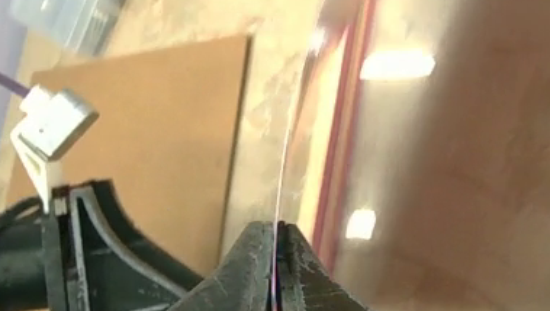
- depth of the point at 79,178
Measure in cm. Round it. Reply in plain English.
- The range from the camera to the point at 79,178 is 68 cm.
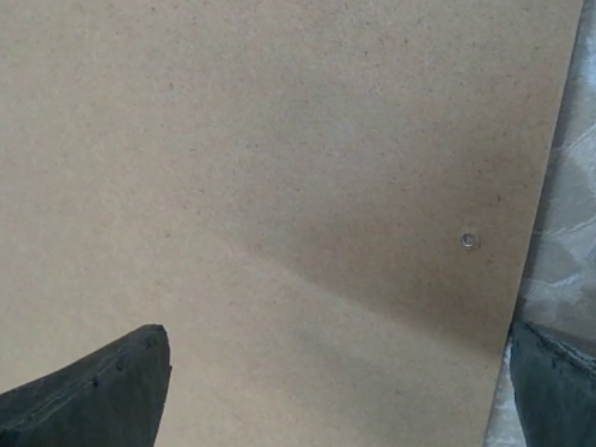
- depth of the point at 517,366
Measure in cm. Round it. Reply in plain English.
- The range from the camera to the point at 517,366 is 14 cm.
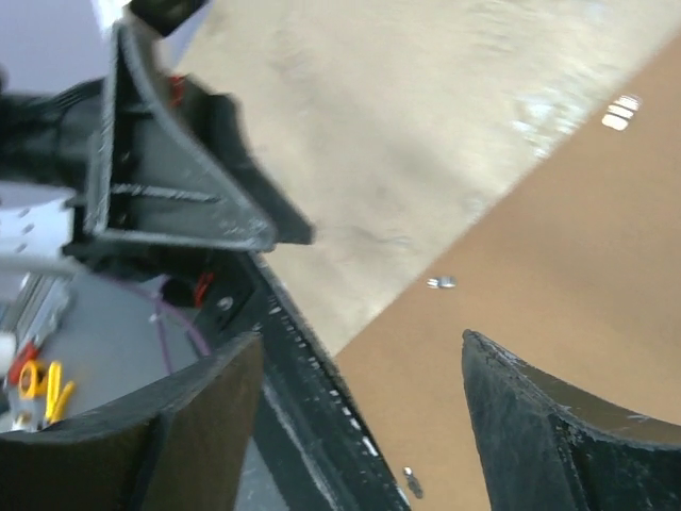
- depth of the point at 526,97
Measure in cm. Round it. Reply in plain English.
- The range from the camera to the point at 526,97 is 34 cm.
